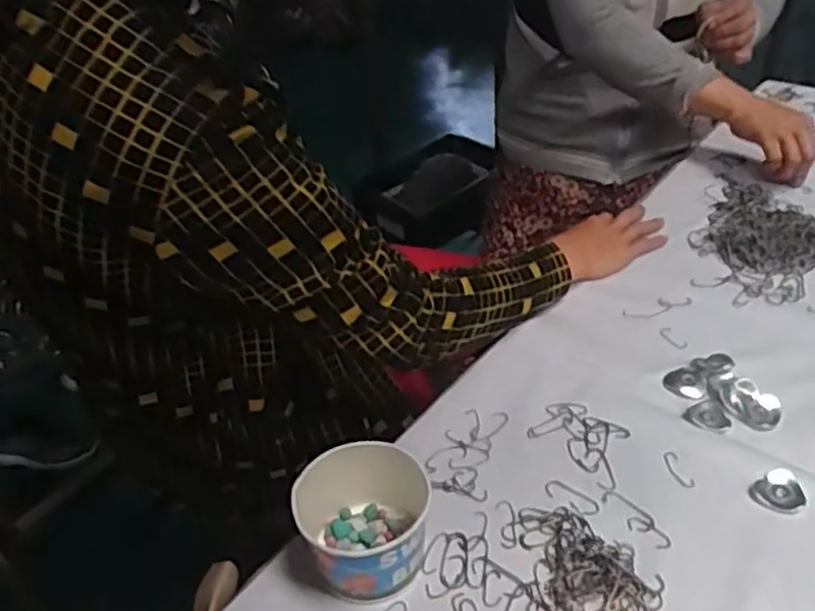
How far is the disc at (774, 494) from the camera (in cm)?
55.6
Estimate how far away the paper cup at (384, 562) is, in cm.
52.5
